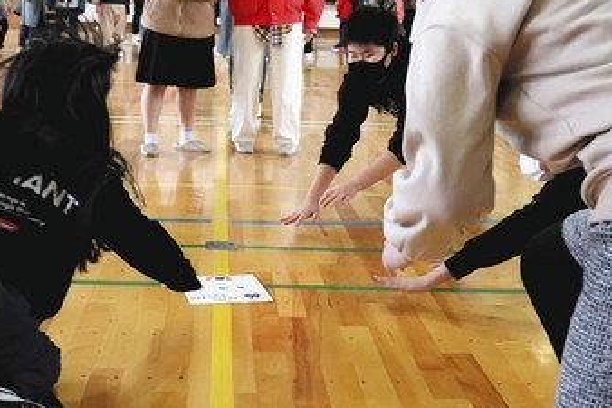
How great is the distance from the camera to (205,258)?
12.1 feet

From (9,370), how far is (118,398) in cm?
40

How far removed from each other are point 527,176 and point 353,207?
1255 millimetres

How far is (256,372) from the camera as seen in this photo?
2598 millimetres

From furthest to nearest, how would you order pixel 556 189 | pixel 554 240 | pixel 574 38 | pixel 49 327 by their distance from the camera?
pixel 49 327
pixel 556 189
pixel 554 240
pixel 574 38

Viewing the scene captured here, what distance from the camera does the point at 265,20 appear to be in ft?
18.9

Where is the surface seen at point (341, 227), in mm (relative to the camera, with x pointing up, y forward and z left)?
(-100, 4320, -149)

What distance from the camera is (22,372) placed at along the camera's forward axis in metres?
2.09

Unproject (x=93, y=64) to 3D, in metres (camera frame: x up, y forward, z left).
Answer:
(0.28, 1.97, 0.43)

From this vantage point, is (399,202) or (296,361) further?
(296,361)

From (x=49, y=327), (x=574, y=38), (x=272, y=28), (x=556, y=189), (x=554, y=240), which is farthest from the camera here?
(x=272, y=28)

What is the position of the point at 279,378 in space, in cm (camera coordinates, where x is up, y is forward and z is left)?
(-44, 258, 7)

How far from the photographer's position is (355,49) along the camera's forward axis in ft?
11.2

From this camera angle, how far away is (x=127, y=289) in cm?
327

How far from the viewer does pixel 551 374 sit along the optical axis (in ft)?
8.87

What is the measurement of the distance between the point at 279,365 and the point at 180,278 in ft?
1.56

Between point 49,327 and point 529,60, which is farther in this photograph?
point 49,327

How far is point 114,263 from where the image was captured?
11.7 feet

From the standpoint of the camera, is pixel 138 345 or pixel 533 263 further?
pixel 138 345

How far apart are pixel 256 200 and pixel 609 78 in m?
3.55

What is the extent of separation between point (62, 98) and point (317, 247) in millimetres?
2077

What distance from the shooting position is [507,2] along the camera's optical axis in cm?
123

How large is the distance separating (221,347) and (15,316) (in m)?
0.84
